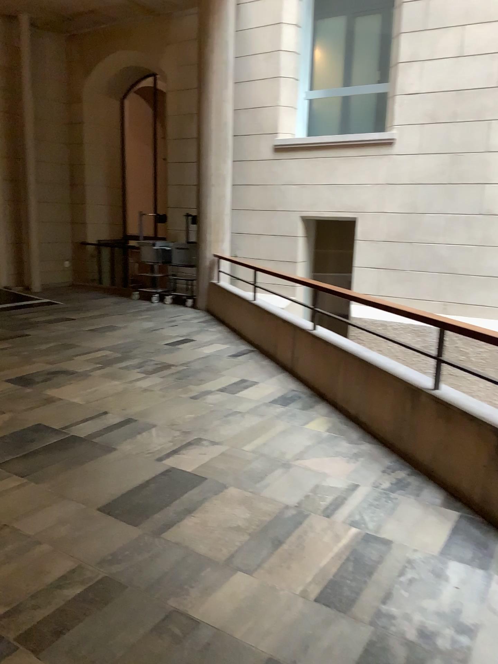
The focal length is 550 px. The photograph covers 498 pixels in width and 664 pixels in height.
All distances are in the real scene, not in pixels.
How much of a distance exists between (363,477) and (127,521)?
1.39m

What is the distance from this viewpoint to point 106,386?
478 centimetres

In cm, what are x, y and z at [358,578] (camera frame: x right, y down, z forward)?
(45, 105, 233)

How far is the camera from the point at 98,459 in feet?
11.2

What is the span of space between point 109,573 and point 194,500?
70cm

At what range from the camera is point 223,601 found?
85.6 inches

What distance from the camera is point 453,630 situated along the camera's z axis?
2051 mm

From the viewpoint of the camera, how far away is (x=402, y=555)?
250cm

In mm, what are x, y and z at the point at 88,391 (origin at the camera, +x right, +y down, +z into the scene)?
(-1360, 518, 4648)

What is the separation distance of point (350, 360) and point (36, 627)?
9.51ft

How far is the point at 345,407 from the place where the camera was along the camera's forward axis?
4.37 m

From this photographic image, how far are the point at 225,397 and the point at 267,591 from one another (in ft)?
8.06

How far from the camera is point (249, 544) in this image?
256 centimetres

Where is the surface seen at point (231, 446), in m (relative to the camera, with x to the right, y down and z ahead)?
(-0.13, 0.77, 3.67)

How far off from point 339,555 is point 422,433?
1.16 m

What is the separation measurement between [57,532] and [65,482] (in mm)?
517

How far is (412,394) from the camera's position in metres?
3.51

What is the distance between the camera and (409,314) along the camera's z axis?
3.46 metres
